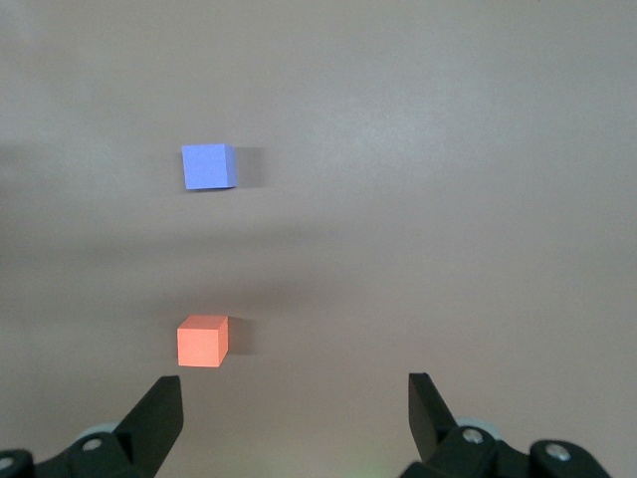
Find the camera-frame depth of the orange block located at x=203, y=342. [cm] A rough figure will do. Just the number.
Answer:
57
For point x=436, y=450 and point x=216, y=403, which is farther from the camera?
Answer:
point x=216, y=403
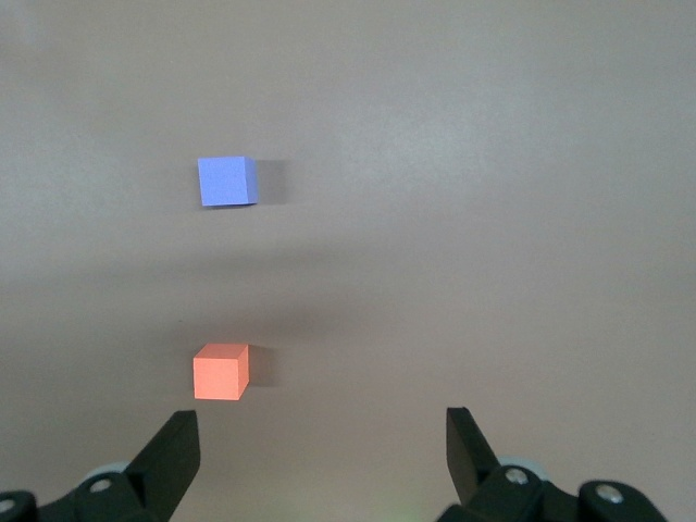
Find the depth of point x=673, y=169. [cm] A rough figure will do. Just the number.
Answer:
57
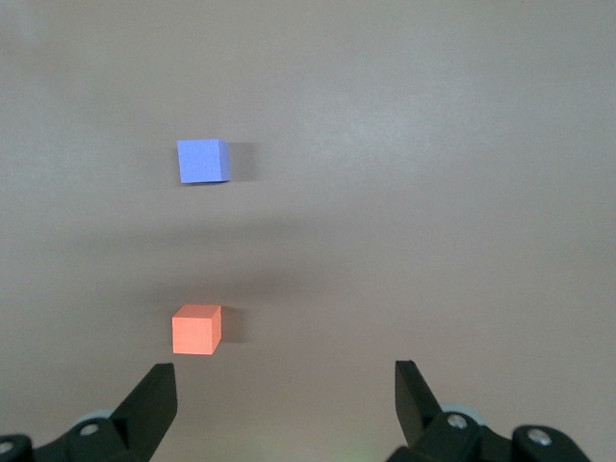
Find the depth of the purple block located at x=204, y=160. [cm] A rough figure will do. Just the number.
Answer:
53
